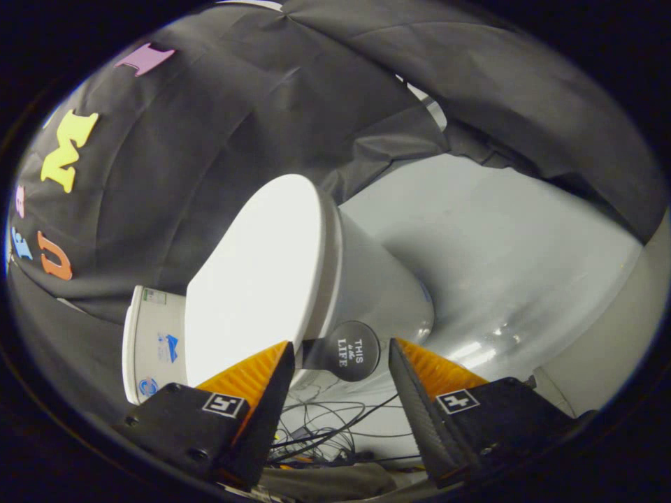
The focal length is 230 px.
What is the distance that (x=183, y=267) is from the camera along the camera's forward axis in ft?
3.209

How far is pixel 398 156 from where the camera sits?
0.720m

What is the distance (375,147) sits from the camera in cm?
74.9

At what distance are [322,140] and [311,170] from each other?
15.5 cm

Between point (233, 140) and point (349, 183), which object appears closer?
point (233, 140)

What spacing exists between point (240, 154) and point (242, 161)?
0.034 m

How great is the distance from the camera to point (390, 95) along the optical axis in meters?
0.586

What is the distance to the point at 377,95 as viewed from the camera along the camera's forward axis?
1.936 feet

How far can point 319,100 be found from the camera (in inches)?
23.74

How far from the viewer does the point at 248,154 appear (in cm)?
71.8

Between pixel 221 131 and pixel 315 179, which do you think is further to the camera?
pixel 315 179

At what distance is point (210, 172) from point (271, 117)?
32.3 cm

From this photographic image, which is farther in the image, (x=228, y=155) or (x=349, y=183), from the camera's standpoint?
(x=349, y=183)

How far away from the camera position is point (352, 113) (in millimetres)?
659

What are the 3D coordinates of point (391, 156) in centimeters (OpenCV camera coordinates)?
(20.0, -39.8, 73.8)

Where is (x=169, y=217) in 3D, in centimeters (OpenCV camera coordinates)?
(-71.5, -16.9, 76.0)

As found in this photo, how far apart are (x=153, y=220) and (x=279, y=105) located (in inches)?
29.26

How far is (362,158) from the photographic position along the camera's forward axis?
81.1cm

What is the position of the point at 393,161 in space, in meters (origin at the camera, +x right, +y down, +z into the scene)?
(0.203, -0.367, 0.716)

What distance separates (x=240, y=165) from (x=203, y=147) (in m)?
0.177

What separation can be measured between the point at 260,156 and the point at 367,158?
409 mm
